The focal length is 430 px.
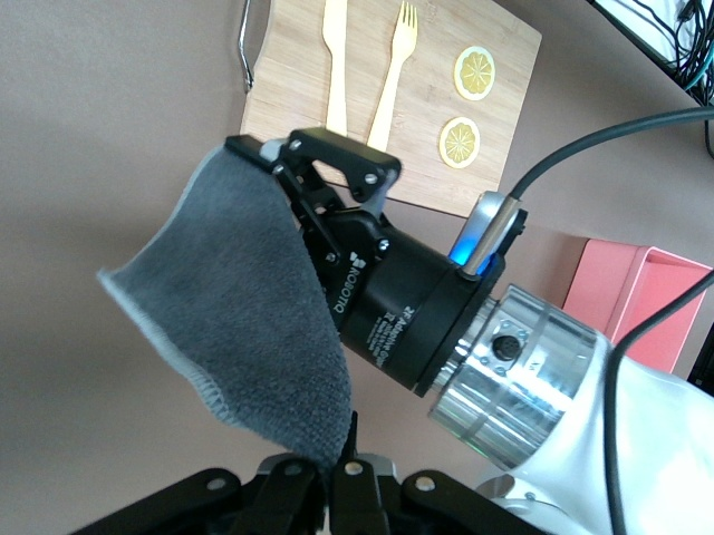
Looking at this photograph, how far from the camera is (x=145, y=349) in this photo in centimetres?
41.4

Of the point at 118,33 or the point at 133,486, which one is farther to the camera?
the point at 133,486

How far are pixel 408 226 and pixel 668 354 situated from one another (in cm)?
59.9

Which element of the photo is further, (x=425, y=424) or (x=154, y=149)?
(x=425, y=424)

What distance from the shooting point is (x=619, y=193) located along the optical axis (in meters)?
0.705

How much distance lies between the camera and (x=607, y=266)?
679 mm

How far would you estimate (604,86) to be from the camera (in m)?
0.615

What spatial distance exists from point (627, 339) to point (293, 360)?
261mm

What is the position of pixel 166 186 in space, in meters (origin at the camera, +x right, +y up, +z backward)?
(-0.172, 0.076, -0.382)

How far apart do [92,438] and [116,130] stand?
11.38 inches

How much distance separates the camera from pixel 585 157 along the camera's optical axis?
639 mm

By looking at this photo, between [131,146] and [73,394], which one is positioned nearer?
[131,146]

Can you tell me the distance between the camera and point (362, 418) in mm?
570

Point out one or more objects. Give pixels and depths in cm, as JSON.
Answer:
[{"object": "cloth", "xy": [247, 323], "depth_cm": 15.6}]

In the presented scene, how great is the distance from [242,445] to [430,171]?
0.384m

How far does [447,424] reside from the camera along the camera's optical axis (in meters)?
0.235

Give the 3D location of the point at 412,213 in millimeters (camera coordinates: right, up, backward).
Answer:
(62, 70, -516)

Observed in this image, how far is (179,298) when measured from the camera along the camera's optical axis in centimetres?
16.7
